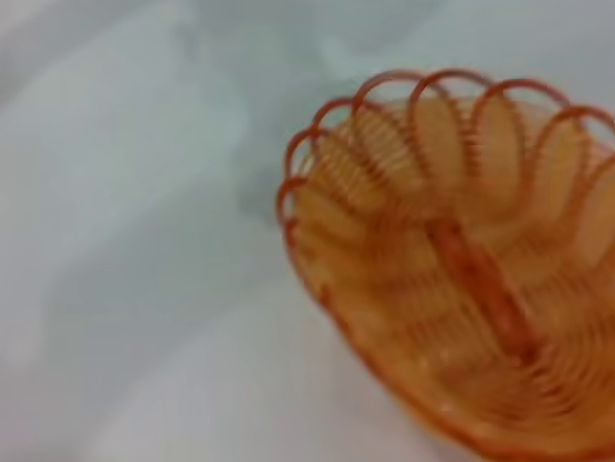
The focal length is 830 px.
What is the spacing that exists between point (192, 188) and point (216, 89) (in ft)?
0.26

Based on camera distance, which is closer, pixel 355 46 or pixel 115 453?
pixel 115 453

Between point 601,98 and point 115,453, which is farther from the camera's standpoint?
point 601,98

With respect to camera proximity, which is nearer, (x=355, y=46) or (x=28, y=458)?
(x=28, y=458)

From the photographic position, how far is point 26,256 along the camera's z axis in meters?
0.40

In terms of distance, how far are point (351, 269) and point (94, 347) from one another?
0.383 feet

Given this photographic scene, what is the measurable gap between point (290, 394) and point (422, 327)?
5.8cm

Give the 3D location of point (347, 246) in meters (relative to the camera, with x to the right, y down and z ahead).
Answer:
(0.016, 0.006, 0.331)

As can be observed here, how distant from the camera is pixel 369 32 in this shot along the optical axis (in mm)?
481

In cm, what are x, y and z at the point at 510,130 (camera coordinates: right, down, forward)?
(8.4, -4.1, 34.4)

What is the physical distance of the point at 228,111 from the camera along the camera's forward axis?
45.3 centimetres

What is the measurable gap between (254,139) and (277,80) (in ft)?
0.16

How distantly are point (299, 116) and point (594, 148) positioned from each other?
0.17 meters

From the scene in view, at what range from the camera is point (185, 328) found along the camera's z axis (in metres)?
0.36

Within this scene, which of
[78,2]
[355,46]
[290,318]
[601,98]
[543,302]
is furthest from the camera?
[78,2]

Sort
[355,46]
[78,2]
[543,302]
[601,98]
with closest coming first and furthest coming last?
[543,302], [601,98], [355,46], [78,2]

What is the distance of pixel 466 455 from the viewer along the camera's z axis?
29.7cm

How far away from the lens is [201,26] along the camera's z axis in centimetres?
51.5

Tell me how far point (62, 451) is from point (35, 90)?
0.811ft

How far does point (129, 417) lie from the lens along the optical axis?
33.0 cm

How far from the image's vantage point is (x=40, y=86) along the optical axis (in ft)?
1.63

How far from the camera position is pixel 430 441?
0.30 meters

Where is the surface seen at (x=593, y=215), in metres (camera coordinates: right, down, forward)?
(0.107, -0.006, 0.315)
